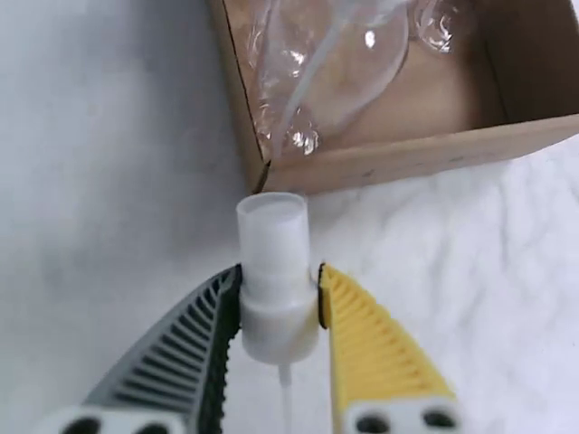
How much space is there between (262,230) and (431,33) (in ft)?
0.613

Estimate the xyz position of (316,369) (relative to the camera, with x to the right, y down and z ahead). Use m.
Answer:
(0.012, 0.067, 0.183)

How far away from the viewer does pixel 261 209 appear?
115 millimetres

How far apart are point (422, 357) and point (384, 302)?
0.106 m

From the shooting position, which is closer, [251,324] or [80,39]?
[251,324]

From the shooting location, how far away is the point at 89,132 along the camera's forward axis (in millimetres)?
191

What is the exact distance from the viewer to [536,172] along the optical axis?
22.3 centimetres

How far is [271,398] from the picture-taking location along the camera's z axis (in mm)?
176

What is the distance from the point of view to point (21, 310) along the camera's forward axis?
0.167 metres

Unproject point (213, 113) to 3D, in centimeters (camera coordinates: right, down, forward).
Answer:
(-3.8, -5.3, 20.6)

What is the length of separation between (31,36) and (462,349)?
0.257 meters

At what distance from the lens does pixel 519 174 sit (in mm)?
221

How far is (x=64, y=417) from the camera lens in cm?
7.3

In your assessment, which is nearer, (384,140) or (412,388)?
(412,388)

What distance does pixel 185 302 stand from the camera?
10.9 cm

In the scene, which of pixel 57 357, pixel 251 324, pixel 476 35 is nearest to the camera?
pixel 251 324

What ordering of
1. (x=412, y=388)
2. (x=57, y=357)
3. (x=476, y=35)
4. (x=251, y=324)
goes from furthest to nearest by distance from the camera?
(x=476, y=35), (x=57, y=357), (x=251, y=324), (x=412, y=388)

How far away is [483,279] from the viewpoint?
0.205 m

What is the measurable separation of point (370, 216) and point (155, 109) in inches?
4.65

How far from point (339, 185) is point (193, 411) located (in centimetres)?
13.5

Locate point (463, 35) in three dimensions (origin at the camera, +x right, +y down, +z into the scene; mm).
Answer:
(103, -108, 243)

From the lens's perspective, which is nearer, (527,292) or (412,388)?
(412,388)

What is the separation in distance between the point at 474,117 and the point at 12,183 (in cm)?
23.7
